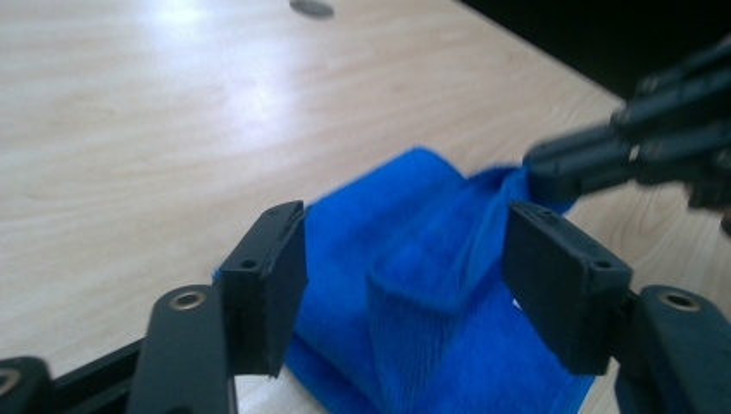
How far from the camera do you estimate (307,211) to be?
7.54 inches

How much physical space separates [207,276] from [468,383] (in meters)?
0.128

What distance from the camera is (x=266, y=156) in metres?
0.239

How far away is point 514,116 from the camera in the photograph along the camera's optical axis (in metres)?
0.358

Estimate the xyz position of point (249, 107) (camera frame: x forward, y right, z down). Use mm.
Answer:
(266, -83, -71)

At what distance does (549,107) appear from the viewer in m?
0.391

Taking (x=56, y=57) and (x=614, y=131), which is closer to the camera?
(x=614, y=131)

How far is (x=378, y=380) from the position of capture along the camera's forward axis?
0.137 m

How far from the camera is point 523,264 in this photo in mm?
89

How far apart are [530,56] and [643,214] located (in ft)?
0.856

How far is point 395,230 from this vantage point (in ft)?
0.648

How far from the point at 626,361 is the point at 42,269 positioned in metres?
0.208

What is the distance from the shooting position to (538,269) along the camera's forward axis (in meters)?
0.083

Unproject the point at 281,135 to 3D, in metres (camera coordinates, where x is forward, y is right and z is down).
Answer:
(0.256, -0.058, -0.049)

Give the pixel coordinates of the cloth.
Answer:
(414, 345)

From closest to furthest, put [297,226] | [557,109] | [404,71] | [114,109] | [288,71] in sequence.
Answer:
1. [297,226]
2. [114,109]
3. [288,71]
4. [404,71]
5. [557,109]

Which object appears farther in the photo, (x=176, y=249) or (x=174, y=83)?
(x=174, y=83)

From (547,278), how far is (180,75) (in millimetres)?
283
